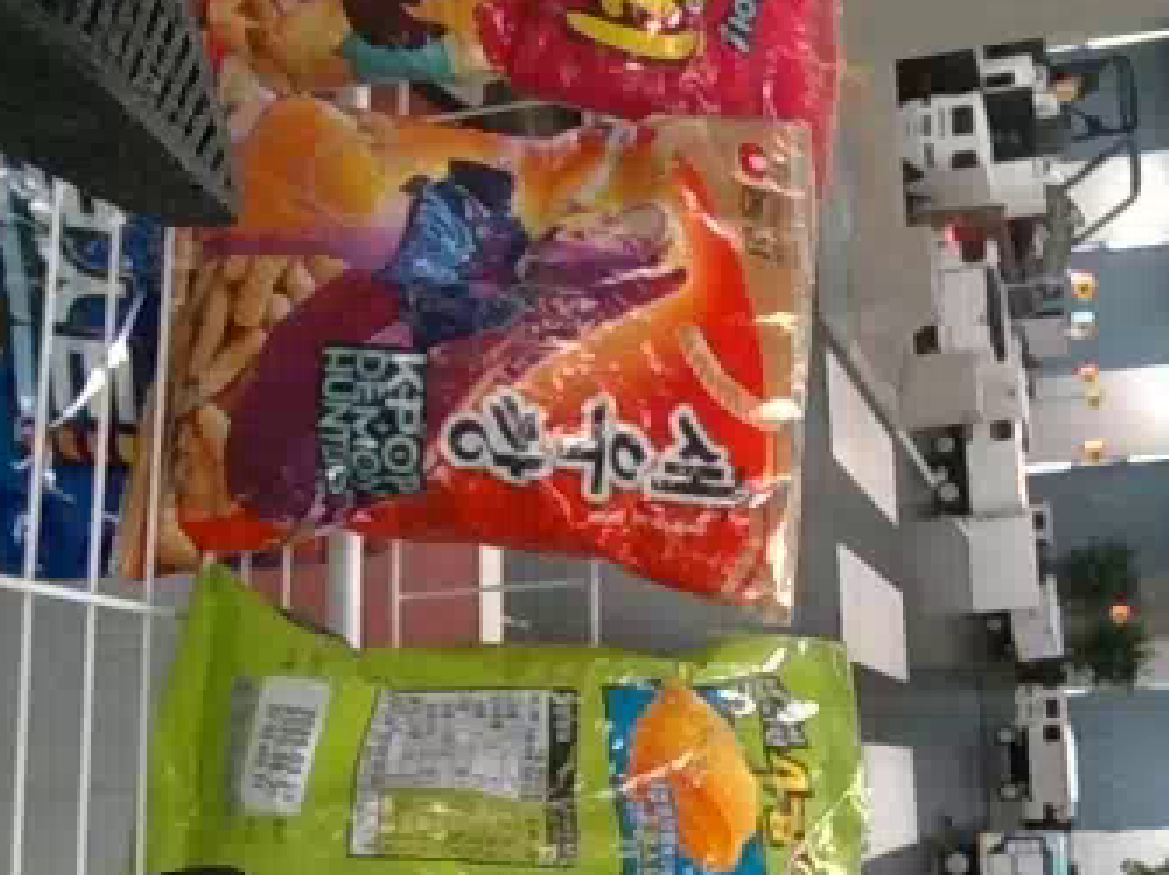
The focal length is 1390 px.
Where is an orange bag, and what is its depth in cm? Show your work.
Location: (456, 330)
Endpoints: (176, 329), (804, 370)
Size in the image = √((804 - 176)² + (370 - 329)²) = 629 px
Real size ≈ 20.7 cm
Depth = focal length × real size / size in the image = 1390 × 20.7 / 629 = 45.7 cm
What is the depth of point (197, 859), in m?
0.39
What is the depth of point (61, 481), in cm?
44.9
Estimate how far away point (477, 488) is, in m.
0.42
